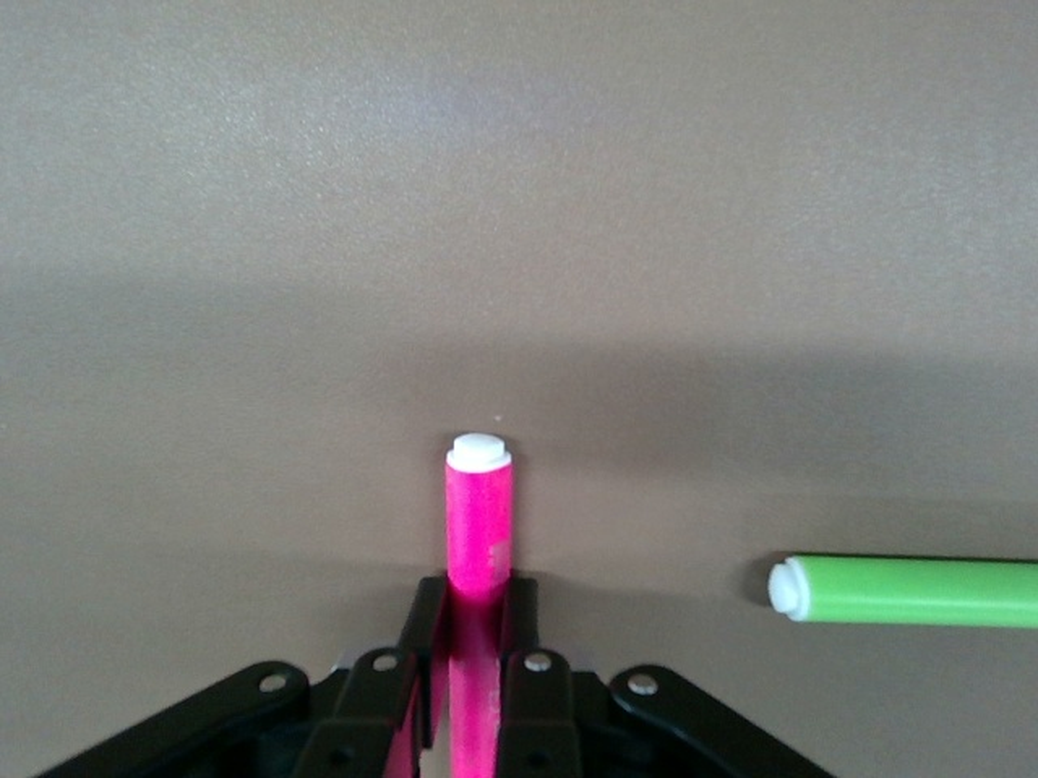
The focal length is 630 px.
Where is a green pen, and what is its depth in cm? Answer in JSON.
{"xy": [909, 590], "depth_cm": 14.6}
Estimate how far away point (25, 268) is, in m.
0.15
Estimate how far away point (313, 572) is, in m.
0.16
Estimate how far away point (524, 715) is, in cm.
10.1
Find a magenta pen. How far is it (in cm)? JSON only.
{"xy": [479, 511], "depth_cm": 14.4}
